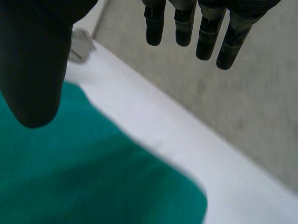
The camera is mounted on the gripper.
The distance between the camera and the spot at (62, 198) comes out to 7 inches.
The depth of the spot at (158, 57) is 29 inches.
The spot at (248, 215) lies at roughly 12 inches from the camera.
